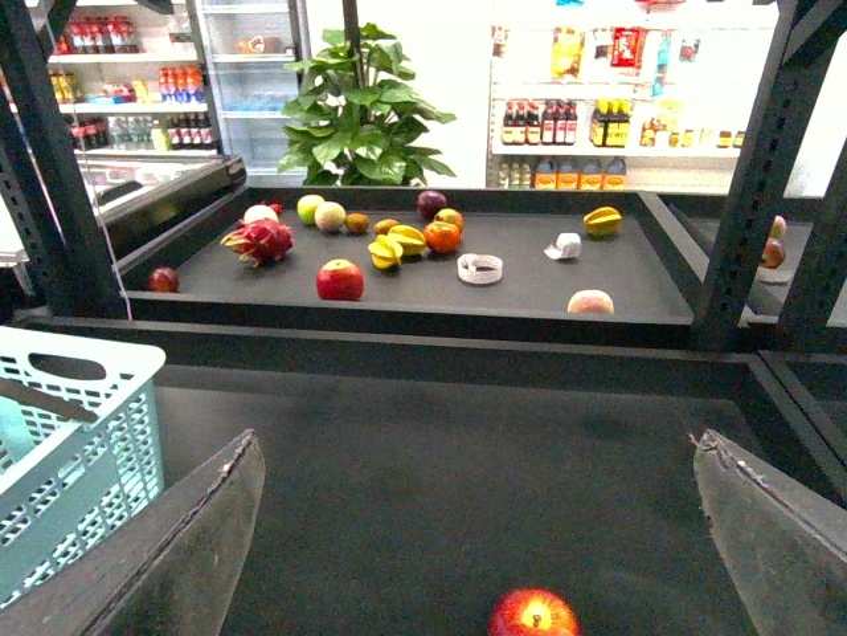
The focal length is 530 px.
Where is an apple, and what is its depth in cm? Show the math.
Pixel: (339, 281)
Edge pixels: (316, 279), (363, 279)
Size in the image = 363 - 316 = 47 px
True size ≈ 9.1 cm
Depth = focal length * true size / size in the image = 530 * 9.1 / 47 = 102.6 cm
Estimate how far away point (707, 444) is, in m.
0.095
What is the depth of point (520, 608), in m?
0.440
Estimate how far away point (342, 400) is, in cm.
78.2
